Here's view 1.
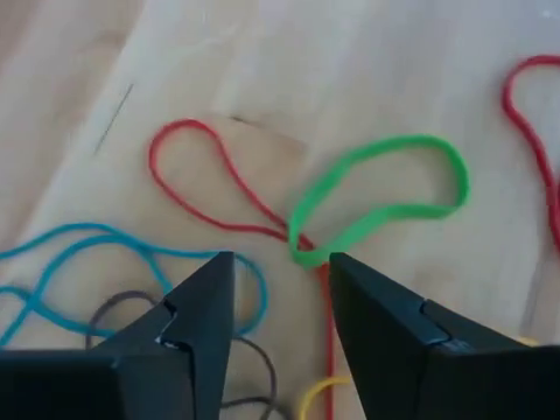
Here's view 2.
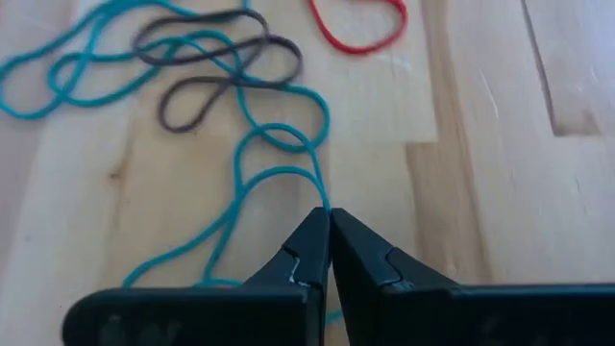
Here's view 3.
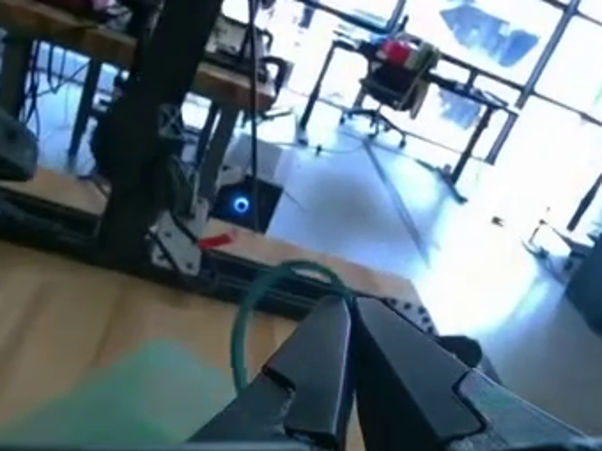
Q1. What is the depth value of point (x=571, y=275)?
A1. 375.8 centimeters

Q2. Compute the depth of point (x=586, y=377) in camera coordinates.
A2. 270.4 centimeters

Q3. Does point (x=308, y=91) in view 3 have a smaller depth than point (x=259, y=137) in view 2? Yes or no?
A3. no

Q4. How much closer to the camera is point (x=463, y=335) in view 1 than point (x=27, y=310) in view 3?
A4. 44.2 centimeters

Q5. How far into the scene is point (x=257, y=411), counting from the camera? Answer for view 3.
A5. 6.4 centimeters

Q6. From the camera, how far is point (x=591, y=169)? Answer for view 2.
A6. 11.4 centimeters

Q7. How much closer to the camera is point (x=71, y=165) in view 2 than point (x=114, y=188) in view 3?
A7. 44.5 centimeters

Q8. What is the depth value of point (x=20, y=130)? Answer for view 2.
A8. 14.6 centimeters

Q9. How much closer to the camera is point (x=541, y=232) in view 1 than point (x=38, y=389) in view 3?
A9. 29.7 centimeters

